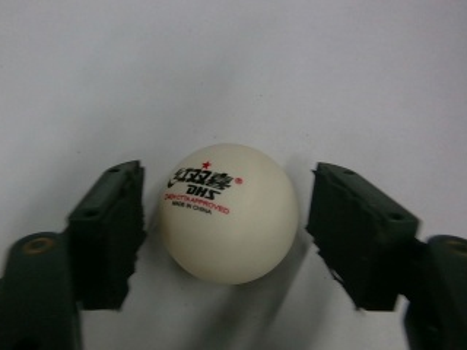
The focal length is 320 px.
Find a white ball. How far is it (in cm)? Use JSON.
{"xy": [229, 212], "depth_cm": 7.5}
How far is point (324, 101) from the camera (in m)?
0.127
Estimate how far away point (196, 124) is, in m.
0.124
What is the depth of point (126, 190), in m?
0.081
